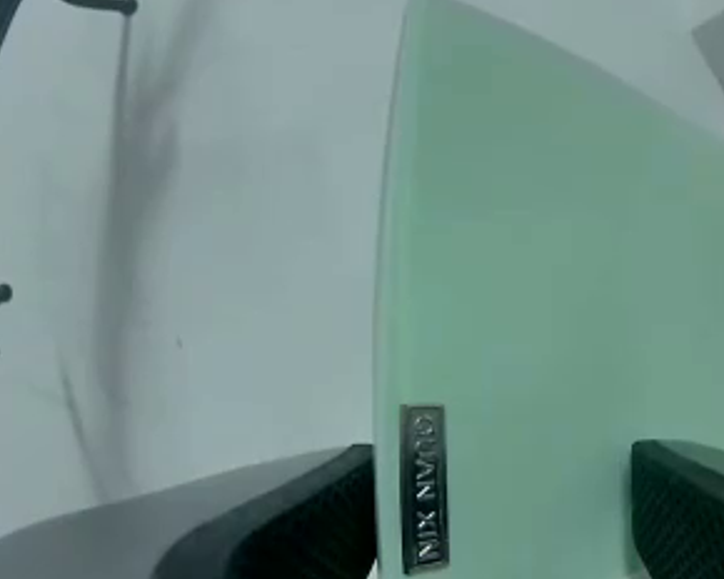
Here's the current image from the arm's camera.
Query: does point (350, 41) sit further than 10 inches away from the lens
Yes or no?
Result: Yes
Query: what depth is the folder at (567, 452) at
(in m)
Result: 0.091 meters
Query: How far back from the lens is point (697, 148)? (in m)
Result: 0.109 meters
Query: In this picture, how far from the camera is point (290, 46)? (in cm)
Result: 46.9 centimeters
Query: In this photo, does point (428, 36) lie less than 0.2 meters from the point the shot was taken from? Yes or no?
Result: Yes
